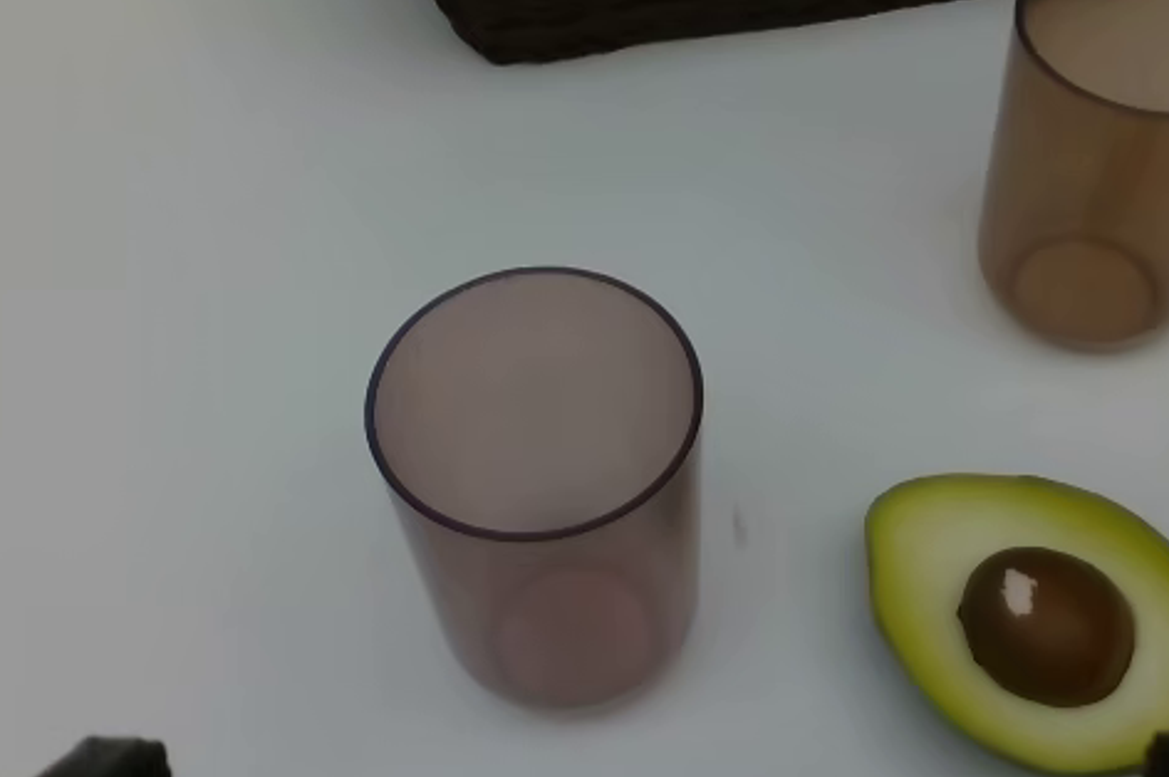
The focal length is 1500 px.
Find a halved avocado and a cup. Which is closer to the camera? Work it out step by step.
Halved avocado: at (1046, 617), depth ≈ 34.1 cm
Cup: at (533, 481), depth ≈ 39.5 cm
Depths: 34.1 < 39.5
Answer: halved avocado
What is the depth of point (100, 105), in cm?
52.2
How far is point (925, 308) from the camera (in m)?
0.453
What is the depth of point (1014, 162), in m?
0.398
